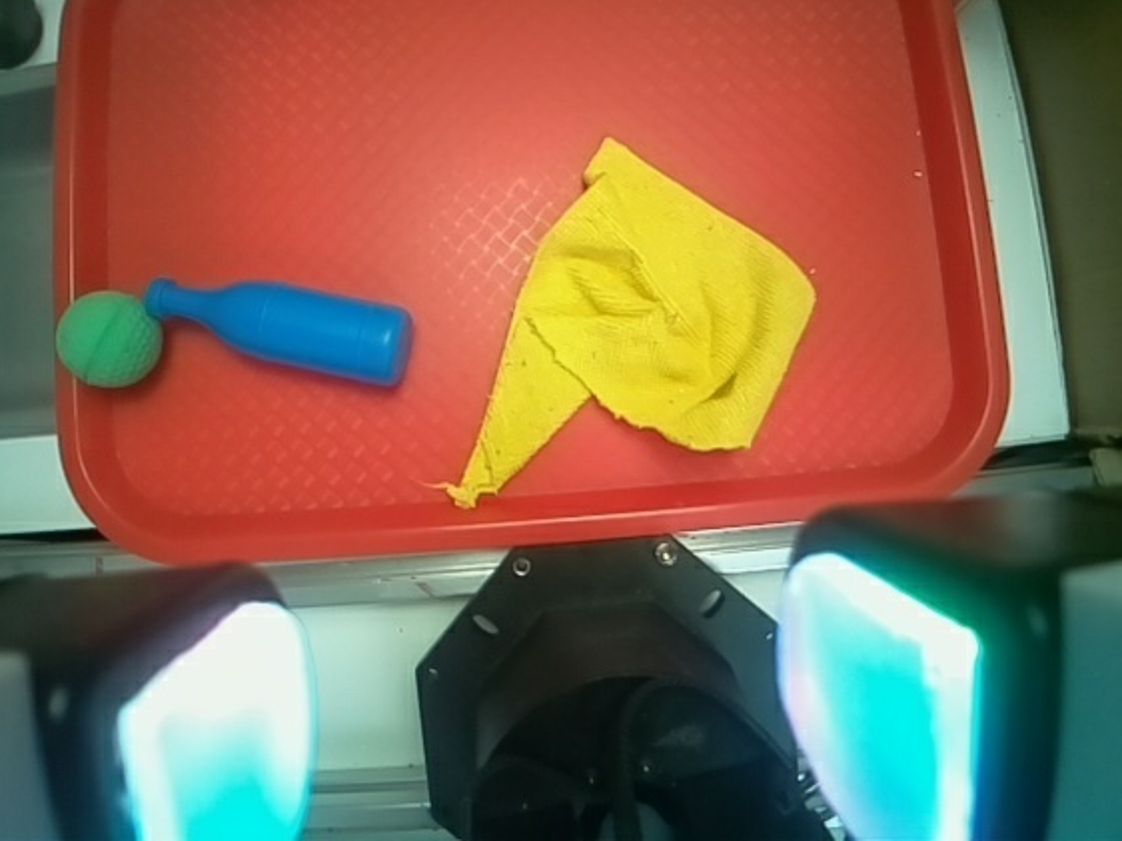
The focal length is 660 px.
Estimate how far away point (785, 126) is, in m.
0.293
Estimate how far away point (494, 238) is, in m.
0.288
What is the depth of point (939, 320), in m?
0.289
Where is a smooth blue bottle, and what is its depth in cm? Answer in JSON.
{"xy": [340, 336], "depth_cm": 25.3}
